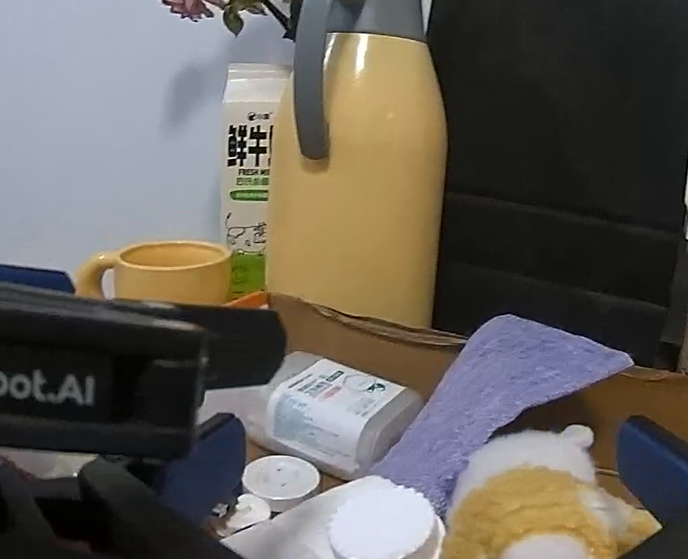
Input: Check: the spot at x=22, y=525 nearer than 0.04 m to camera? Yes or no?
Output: no
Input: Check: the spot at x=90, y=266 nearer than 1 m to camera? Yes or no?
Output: yes
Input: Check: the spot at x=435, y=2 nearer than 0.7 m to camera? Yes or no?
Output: yes
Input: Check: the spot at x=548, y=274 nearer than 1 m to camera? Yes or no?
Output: yes
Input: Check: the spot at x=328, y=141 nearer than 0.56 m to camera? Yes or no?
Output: yes
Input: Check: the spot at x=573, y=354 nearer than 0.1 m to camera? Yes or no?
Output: no
